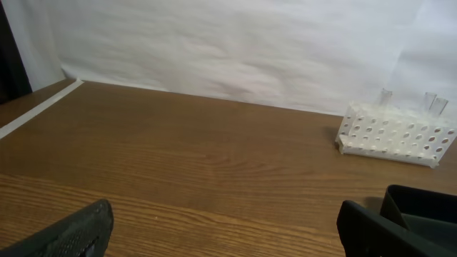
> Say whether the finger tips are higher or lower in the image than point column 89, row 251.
higher
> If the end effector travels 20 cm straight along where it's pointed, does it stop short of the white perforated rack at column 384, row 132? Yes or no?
yes
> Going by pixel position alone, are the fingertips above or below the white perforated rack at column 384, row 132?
below
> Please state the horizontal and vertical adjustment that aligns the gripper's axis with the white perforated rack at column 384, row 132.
27.6 cm right, 12.1 cm down
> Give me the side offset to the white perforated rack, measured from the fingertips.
27.6 cm right
